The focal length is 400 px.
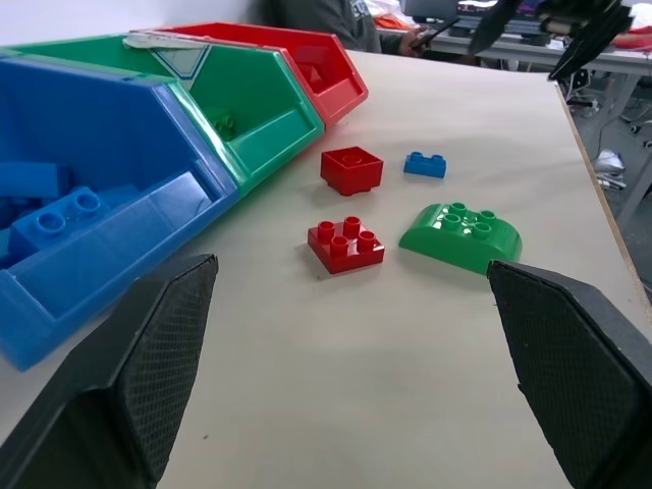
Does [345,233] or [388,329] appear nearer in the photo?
[388,329]

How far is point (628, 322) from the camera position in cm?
6.7

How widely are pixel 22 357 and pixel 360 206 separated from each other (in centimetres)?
19.6

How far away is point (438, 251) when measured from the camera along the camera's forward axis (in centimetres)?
21.7

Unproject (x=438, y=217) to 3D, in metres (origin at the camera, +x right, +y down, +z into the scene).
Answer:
(0.063, -0.016, 0.224)

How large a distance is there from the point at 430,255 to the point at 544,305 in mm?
142

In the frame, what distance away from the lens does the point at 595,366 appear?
2.53 inches

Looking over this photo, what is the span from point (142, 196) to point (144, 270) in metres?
0.032

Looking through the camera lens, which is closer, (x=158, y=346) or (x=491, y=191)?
(x=158, y=346)

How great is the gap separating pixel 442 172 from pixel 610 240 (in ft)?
0.393

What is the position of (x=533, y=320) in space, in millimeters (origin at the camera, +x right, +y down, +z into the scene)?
(43, 16, 82)

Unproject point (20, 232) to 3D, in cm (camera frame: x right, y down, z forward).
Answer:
(-10.3, -0.4, 13.4)

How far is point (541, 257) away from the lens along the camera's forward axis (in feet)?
0.761

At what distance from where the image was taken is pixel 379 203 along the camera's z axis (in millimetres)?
272

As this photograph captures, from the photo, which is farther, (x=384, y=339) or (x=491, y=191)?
(x=491, y=191)

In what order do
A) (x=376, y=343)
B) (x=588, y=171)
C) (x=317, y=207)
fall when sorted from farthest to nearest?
(x=588, y=171) → (x=317, y=207) → (x=376, y=343)

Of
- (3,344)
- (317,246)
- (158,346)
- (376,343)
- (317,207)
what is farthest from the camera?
(317,207)

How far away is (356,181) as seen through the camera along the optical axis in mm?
270

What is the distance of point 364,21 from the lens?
1156 millimetres

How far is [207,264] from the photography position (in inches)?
3.71

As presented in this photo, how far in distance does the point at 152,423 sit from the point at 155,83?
6.68 inches

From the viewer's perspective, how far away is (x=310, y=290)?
0.192 meters

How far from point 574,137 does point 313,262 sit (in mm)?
358
